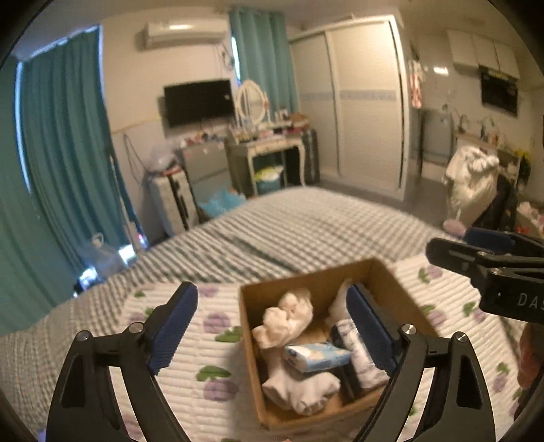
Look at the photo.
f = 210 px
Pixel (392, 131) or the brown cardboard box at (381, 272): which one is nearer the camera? The brown cardboard box at (381, 272) sits closer.
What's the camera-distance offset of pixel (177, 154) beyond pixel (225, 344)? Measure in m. That's about 1.253 metres.
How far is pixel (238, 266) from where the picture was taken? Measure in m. 0.434 metres from the camera.
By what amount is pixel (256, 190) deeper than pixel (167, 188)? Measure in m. My estimate is 0.622 metres.
